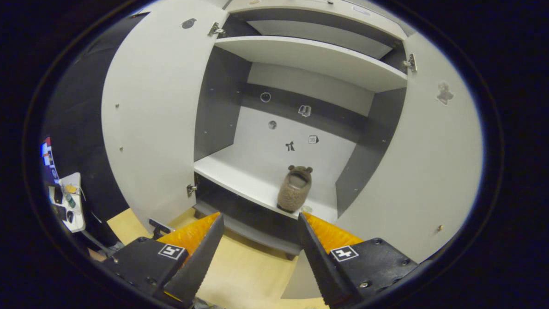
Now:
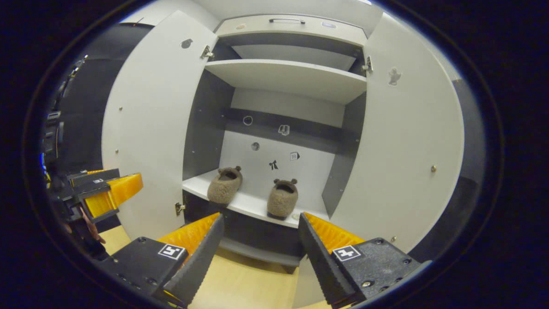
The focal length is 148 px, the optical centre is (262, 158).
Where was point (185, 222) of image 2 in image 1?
[197, 201]
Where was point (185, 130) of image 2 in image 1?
[196, 112]
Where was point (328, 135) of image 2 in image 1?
[352, 122]
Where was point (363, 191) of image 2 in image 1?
[374, 203]
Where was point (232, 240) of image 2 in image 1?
[239, 222]
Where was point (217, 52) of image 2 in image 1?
[228, 28]
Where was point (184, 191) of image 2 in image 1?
[195, 174]
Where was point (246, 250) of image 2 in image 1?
[253, 232]
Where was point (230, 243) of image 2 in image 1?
[236, 225]
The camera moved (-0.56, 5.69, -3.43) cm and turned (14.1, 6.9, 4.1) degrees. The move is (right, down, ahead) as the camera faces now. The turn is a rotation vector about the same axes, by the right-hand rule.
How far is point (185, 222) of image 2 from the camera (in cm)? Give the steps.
Same point in image 1: (197, 201)
Lens distortion: too large to triangulate
Estimated depth ≈ 46.5 cm
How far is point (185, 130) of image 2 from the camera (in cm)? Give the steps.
Same point in image 1: (196, 112)
Lens distortion: too large to triangulate
Estimated depth ≈ 40.6 cm
